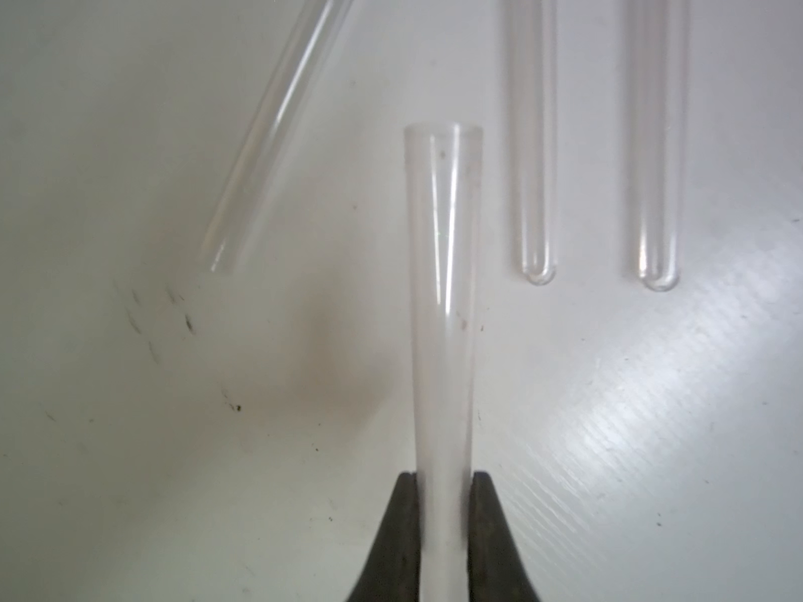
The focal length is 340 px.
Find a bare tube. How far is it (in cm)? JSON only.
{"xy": [223, 254], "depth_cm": 15.8}
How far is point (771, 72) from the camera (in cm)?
12.8
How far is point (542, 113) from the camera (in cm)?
13.8
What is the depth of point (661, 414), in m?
0.144
